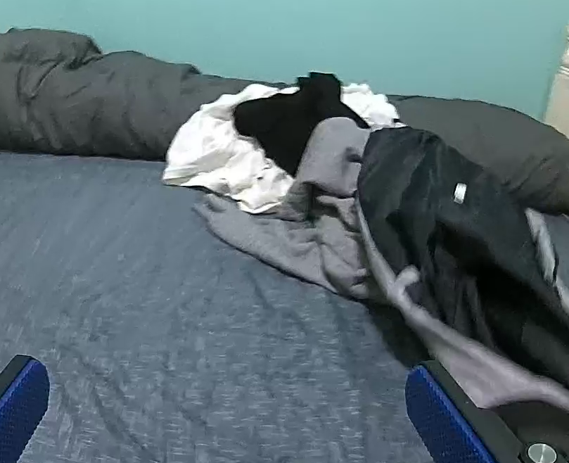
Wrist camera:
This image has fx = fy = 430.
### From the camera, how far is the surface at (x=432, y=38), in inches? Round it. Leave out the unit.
47

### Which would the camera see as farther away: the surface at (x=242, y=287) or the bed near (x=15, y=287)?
surface at (x=242, y=287)

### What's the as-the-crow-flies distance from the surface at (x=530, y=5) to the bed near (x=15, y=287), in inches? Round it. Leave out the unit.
63

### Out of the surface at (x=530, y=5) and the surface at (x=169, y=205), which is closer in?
surface at (x=169, y=205)

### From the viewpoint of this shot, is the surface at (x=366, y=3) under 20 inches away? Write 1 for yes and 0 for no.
0

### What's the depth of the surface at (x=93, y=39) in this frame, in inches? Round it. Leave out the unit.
43

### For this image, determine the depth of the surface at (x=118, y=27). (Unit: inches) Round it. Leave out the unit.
43

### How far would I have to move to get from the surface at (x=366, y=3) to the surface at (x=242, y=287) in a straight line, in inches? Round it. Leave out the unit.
38

